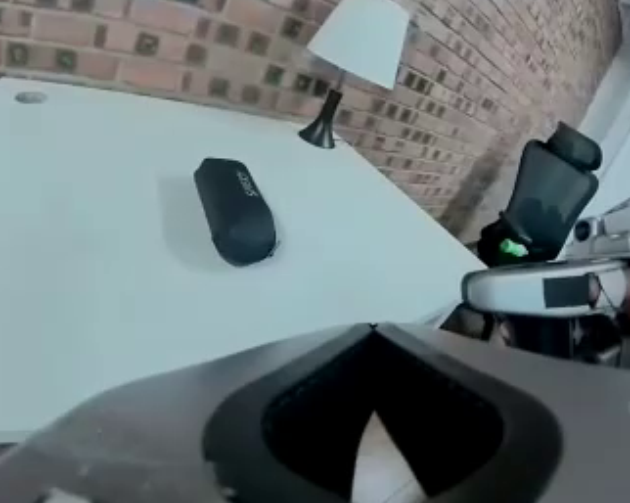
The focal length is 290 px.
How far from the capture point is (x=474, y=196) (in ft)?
5.005

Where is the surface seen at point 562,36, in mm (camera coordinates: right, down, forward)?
(1255, -1036, 910)

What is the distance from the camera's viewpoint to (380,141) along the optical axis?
91.2cm

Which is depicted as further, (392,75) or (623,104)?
(623,104)

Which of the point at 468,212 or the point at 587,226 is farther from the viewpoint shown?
the point at 468,212

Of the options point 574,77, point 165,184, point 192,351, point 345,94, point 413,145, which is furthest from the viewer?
point 574,77

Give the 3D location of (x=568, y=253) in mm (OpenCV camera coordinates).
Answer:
(199, 13, 189)

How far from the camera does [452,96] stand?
2.959 feet

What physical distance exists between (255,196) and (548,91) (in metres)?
1.820

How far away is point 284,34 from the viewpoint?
0.547 metres

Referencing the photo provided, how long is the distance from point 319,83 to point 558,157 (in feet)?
3.888

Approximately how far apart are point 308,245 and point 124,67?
1.688ft

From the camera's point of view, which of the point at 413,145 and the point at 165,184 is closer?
the point at 165,184

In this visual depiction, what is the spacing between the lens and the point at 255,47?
1.795 ft

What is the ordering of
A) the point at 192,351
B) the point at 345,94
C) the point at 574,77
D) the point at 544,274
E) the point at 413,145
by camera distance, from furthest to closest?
the point at 574,77
the point at 413,145
the point at 345,94
the point at 192,351
the point at 544,274

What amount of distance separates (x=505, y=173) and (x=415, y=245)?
1539 mm

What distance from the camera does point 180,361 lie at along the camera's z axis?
0.719 feet

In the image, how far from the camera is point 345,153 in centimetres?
69.0

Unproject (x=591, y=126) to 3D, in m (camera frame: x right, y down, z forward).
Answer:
(2.251, -0.900, 1.627)

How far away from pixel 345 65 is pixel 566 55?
1.591 m

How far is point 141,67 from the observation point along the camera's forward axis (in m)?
0.485

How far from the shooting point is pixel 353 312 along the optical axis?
0.318 metres

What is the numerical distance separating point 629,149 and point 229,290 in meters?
2.758
